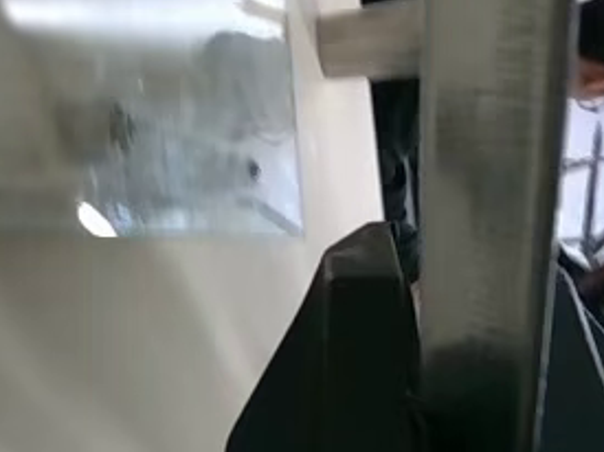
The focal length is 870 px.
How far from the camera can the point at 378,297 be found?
7.4 cm

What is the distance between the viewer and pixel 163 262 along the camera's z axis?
22.8cm

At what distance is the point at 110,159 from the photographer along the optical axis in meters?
0.21

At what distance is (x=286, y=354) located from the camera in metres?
0.07

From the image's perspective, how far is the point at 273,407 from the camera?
0.07 meters

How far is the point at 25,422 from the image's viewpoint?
16.9 centimetres

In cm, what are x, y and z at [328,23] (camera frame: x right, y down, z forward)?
(1.6, -12.1, 51.2)

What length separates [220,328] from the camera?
262 mm

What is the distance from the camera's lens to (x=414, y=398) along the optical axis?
0.06 metres

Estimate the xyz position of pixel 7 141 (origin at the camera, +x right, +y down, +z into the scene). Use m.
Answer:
(-0.057, -0.017, 0.172)

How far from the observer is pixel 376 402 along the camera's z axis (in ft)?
0.21
